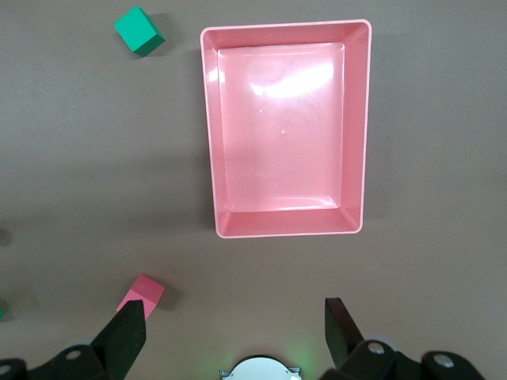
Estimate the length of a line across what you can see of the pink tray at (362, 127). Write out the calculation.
Actual span ≈ 32.2 cm
Opposite edges: (285, 24), (295, 235)
Span in pixels = √((295 − 285)² + (235 − 24)²) = 211 px
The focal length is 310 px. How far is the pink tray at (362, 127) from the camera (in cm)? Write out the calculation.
Depth = focal length × actual span / span in pixels = 310 × 32.2 / 211 = 47.3 cm
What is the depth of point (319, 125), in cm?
55.4
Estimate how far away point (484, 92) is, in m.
0.533
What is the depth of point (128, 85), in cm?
54.0
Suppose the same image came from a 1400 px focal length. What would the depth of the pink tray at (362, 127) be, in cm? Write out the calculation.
Depth = focal length × actual span / span in pixels = 1400 × 32.2 / 211 = 213.6 cm
